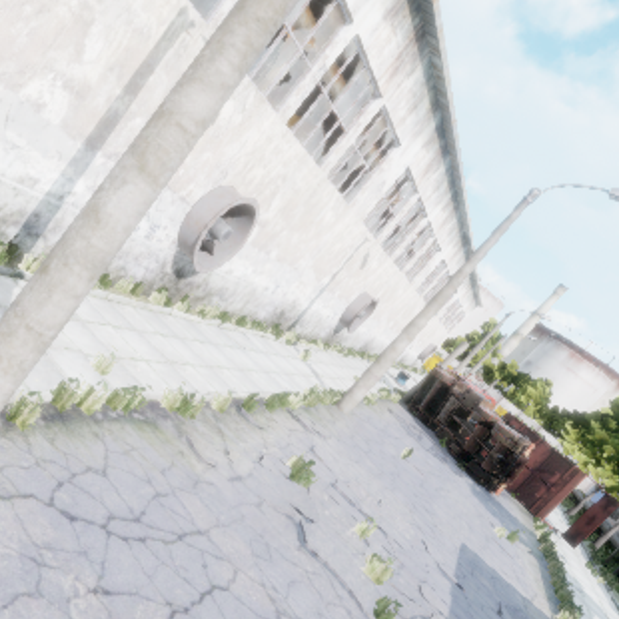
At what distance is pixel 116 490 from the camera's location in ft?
23.1

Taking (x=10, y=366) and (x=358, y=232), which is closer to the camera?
(x=10, y=366)

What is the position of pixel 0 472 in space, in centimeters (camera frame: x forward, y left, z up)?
(572, 297, -158)

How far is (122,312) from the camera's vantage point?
13.0 m

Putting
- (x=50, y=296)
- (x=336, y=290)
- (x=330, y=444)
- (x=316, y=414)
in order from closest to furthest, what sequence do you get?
(x=50, y=296) → (x=330, y=444) → (x=316, y=414) → (x=336, y=290)

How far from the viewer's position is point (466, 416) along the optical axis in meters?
33.7

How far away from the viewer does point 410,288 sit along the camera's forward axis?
40.7 metres

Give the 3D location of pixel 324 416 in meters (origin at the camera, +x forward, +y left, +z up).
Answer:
(18.74, -0.29, -3.08)

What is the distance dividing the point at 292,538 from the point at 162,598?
381 centimetres

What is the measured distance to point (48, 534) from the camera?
218 inches

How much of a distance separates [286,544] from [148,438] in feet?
8.23

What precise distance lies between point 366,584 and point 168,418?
157 inches

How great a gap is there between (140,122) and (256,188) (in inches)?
216

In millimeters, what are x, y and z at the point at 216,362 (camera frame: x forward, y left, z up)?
(15145, 2292, -1280)

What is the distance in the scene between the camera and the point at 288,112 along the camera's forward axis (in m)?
15.3

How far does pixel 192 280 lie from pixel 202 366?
384cm

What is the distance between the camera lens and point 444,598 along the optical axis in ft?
40.7

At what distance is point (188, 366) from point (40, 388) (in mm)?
5596

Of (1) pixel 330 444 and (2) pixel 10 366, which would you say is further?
(1) pixel 330 444

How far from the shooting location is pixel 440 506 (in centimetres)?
1961

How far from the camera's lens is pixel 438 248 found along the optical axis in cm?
3973

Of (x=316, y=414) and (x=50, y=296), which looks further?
(x=316, y=414)

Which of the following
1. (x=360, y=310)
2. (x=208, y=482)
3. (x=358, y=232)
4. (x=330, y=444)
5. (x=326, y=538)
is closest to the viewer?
(x=208, y=482)
